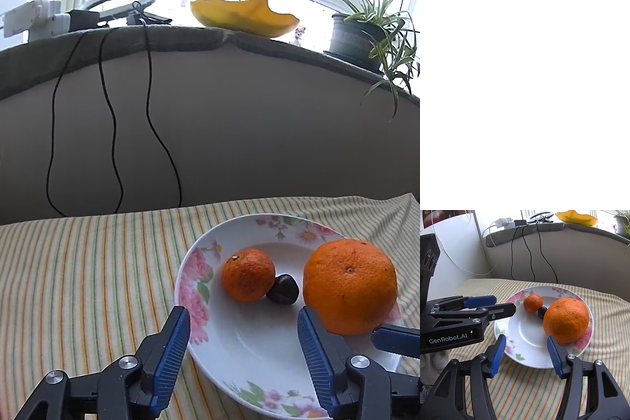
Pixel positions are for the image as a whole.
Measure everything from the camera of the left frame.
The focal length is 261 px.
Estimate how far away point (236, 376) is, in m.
0.14
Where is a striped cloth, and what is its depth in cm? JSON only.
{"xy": [36, 284], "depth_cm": 16.6}
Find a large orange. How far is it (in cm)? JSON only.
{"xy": [350, 286], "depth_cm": 15.8}
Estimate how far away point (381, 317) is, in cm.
16.0
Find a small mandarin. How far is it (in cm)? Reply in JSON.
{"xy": [247, 274], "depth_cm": 17.5}
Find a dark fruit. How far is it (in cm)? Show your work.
Position in the image: (283, 288)
Endpoints: (277, 303), (292, 277)
Size in the image = sqrt((292 - 277)^2 + (303 - 277)^2) = 30 px
Physical size ≈ 2.3 cm
Depth = focal length * physical size / size in the image = 261 * 2.3 / 30 = 20.0 cm
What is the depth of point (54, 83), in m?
0.23
